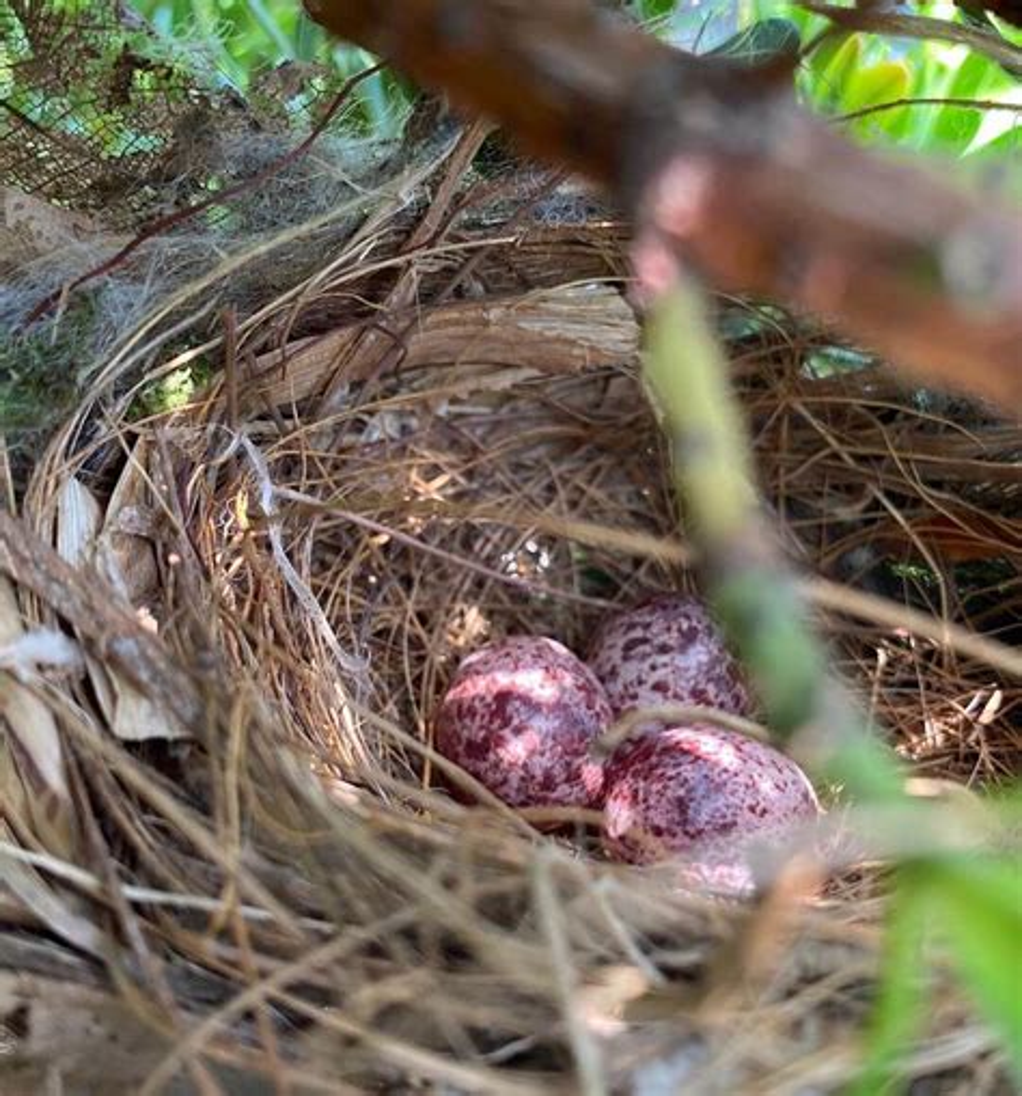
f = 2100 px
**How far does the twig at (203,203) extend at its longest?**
roughly 0.044 m

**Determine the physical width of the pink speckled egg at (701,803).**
roughly 0.016 m

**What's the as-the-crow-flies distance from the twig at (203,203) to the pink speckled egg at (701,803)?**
roughly 0.077 m

